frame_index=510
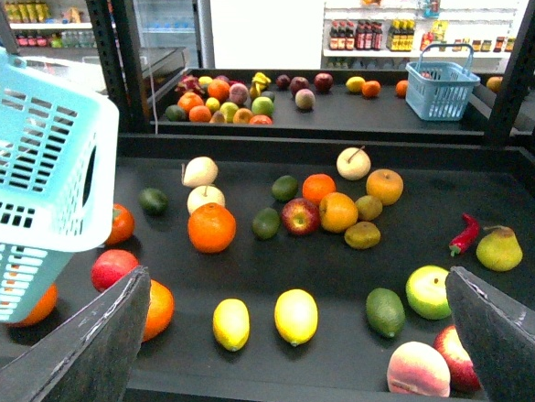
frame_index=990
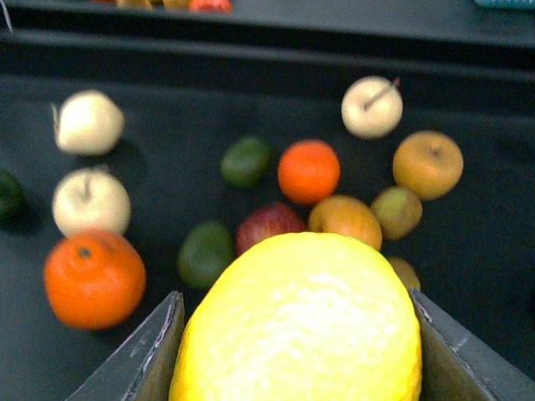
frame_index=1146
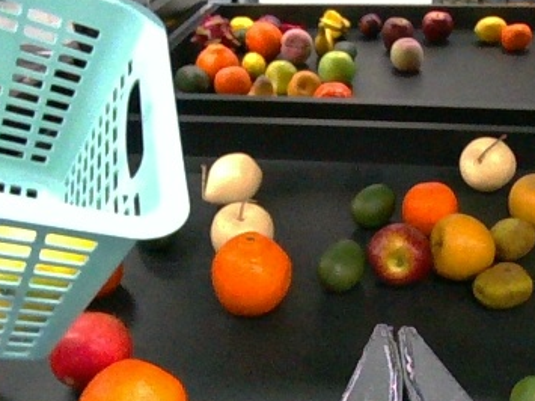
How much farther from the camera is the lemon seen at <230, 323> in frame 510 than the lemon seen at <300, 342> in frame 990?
0.473 m
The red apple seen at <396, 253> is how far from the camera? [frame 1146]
0.741 m
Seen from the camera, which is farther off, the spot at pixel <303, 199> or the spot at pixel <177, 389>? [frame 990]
the spot at pixel <303, 199>
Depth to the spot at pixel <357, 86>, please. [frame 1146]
1.487 m
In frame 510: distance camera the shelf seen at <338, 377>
0.521 m
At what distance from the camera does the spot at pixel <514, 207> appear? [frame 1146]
0.854 m
